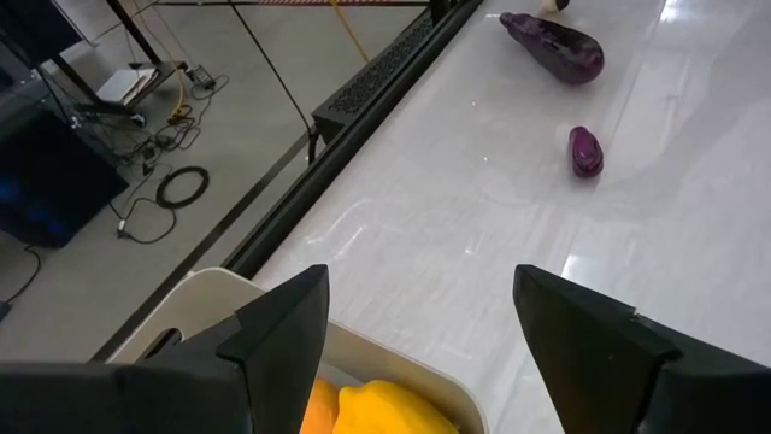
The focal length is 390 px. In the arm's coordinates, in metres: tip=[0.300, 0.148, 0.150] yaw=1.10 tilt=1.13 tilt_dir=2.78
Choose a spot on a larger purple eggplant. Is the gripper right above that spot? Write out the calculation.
Larger purple eggplant: pixel (566, 50)
Spot straight below the gripper: (455, 390)
Error right in the picture ≈ 0.143 m
Error up in the picture ≈ 0.316 m
Picture right, in the arm's axes = (cos(yaw), sin(yaw)) = (cos(1.10), sin(1.10)) = (0.454, 0.891)
Picture up, in the arm's axes = (-sin(yaw), cos(yaw)) = (-0.891, 0.454)
Move = error right × picture right + error up × picture up = 0.143 × (0.454, 0.891) + 0.316 × (-0.891, 0.454) = (-0.217, 0.271) m
Target = tip + move = (0.300, 0.148) + (-0.217, 0.271) = (0.083, 0.419) m
Distance to move = √((-0.217)² + 0.271²) = 0.347 m
Lined up (within 0.02 m)? 0.347 ≥ 0.02, so no
